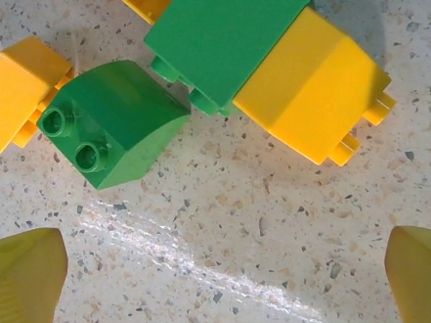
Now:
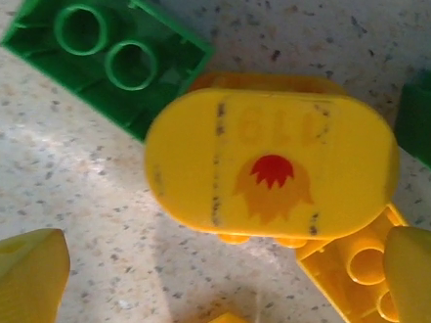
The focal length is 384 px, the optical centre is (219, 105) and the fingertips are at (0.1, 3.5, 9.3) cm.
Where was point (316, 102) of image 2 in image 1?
out of view
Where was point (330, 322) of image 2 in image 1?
[135, 41]
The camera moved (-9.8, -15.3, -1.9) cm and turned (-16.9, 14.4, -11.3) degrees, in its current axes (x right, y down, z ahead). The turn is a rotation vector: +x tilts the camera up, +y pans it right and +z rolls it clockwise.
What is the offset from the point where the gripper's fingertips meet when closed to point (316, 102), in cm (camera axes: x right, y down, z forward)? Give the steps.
In image 1: out of view, so can't triangulate
Depth by eye ≈ 9.0 cm
Right of the camera = (x − centre x) × depth ÷ focal length = (316 − 219) × 9.0 ÷ 384 = 2.3 cm
Down from the camera = (y − centre y) × depth ÷ focal length = (102 − 105) × 9.0 ÷ 384 = -0.1 cm
From the fingertips = (right, down, depth) − fingertips = (2.3, -0.1, 9.0) − (0.1, 3.5, 9.3) = (2.2, -3.6, -0.3) cm
If I closed now, would that point be between the fingertips? no
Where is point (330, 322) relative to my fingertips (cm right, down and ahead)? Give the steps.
In image 1: (135, 41)
Lens distortion: small
Corrected for the turn = (135, 41) rotated by (16.9, -14.4, 11.3) degrees = (40, -128)
Shift in y = -128 − 322 = -450 px
Pixels from centre = -128 − 105 = -233 px
Depth = (focal length × move down − pixels from centre × move ahead) ÷ shift = (384 × (-15.3) − (-233) × (-1.9)) ÷ (-450) = (-5875.2 − 442.7) ÷ (-450) = -6317.9 ÷ (-450) = 14.0 cm
Right of the camera = (x − centre x) × depth ÷ focal length = (330 − 219) × 14.0 ÷ 384 = 4.0 cm
Down from the camera = (y − centre y) × depth ÷ focal length = (322 − 105) × 14.0 ÷ 384 = 7.9 cm
From the fingertips = (right, down, depth) − fingertips = (4.0, 7.9, 14.0) − (0.1, 3.5, 9.3) = (3.9, 4.4, 4.7) cm
If I closed now, would that point be between the fingertips? no
